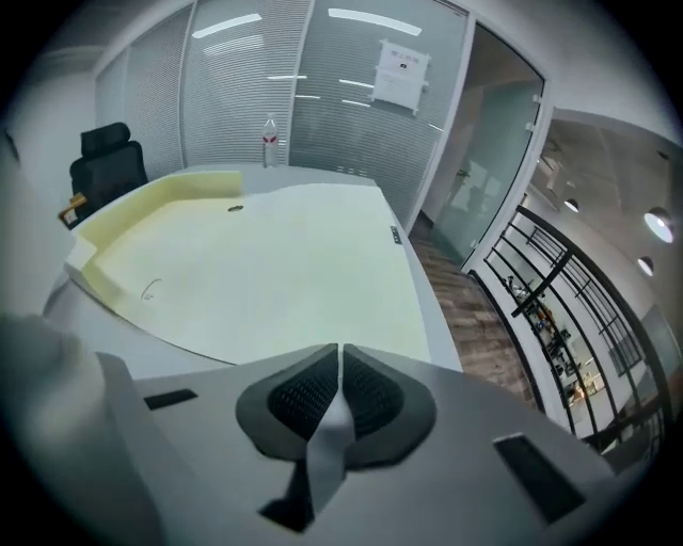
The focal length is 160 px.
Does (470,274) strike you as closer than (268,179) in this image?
No

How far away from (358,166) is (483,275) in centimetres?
176.6

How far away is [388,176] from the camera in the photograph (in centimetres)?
109.2

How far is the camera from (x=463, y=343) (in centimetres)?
96.6

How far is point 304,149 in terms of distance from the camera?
0.983m

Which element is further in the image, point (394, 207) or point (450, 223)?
point (450, 223)

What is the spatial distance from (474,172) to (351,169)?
1.371m

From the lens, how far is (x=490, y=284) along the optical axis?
1.410 meters

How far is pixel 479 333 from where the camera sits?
1.049 metres

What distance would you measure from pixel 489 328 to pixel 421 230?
152.8cm

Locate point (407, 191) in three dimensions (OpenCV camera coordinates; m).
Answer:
(0.500, -0.616, 1.156)

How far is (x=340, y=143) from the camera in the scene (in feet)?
3.134

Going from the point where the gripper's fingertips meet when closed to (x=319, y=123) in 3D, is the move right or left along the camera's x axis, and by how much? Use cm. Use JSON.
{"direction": "left", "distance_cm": 15.9}

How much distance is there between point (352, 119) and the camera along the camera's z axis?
843 mm

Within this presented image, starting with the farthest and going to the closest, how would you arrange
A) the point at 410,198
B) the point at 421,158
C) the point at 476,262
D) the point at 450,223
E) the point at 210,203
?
the point at 450,223 > the point at 476,262 > the point at 410,198 > the point at 421,158 > the point at 210,203

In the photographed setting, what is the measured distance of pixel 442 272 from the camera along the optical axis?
153.5 centimetres

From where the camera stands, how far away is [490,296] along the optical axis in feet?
4.525

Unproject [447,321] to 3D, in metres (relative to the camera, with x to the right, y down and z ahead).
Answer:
(0.805, 0.410, 1.092)

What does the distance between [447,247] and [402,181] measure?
3.888 feet

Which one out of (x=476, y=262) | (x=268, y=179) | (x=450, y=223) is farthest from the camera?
(x=450, y=223)

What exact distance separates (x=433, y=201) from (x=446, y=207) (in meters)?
0.456

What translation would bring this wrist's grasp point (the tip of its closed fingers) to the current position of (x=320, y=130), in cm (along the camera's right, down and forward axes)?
(-15.3, -100.2, 78.8)

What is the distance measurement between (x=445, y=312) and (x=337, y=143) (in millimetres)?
1520

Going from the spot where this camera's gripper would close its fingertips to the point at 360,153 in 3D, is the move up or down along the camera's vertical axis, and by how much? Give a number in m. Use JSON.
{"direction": "up", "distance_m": 0.878}

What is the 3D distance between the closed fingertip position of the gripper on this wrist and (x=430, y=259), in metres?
1.837

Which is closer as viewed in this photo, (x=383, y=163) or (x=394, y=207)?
(x=383, y=163)

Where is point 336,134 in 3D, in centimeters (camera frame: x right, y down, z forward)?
(-5.1, -92.3, 91.6)
